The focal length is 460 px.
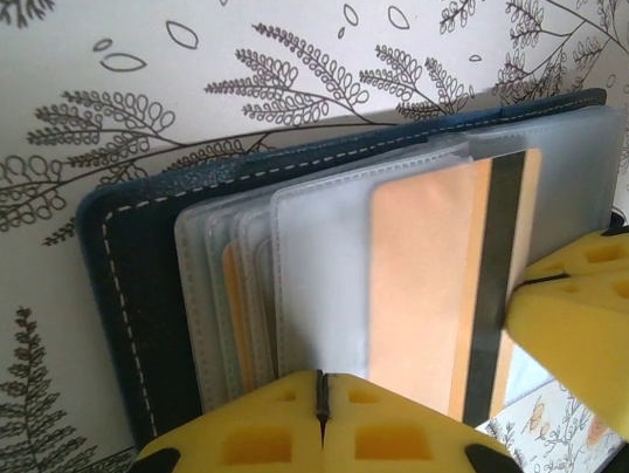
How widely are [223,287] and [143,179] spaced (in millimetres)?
22

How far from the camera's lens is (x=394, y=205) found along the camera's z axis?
0.092 m

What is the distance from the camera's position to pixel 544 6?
0.125 m

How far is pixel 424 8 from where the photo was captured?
0.323ft

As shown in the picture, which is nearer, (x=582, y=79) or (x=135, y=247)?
(x=135, y=247)

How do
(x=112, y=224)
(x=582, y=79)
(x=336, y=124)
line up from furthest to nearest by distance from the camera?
(x=582, y=79)
(x=336, y=124)
(x=112, y=224)

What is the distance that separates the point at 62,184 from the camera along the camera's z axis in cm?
6.6

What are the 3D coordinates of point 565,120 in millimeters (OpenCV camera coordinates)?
(71, -33, 127)

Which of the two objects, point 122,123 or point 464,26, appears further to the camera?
point 464,26

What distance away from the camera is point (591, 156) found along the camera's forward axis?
5.56 inches

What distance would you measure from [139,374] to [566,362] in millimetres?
103

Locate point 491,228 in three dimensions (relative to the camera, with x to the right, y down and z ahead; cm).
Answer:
(4.4, -0.2, 11.4)

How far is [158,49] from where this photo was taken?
0.225ft

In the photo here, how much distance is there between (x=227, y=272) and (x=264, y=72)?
0.036 m

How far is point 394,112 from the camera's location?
4.01 inches

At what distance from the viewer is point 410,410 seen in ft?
0.241

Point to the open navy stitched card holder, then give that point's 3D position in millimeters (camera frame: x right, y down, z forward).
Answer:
[135,300], at (-29, 10, 72)

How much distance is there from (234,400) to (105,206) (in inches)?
1.53
